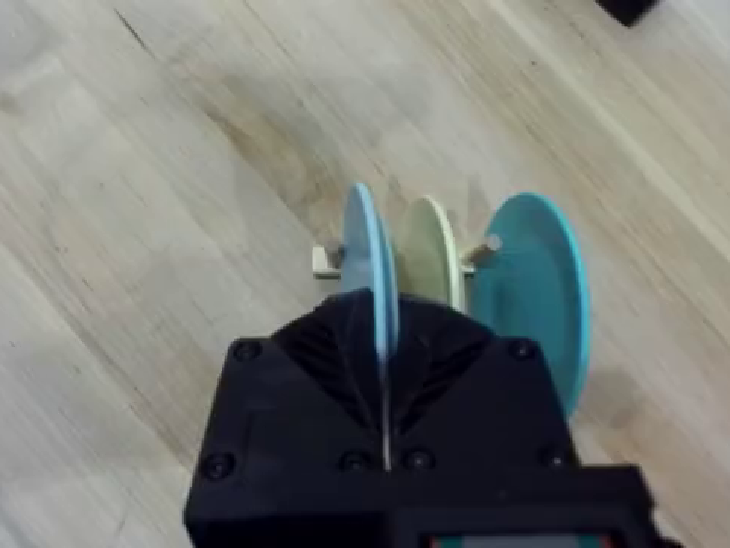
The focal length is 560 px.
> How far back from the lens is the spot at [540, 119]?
13.5 in
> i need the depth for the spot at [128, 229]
12.9 in
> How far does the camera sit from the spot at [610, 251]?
13.2 in
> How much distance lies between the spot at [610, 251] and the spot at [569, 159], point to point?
2.5 in
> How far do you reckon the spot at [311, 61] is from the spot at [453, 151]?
4.1 in
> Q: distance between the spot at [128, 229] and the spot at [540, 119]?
10.1 in
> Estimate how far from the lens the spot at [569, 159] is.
13.4 in
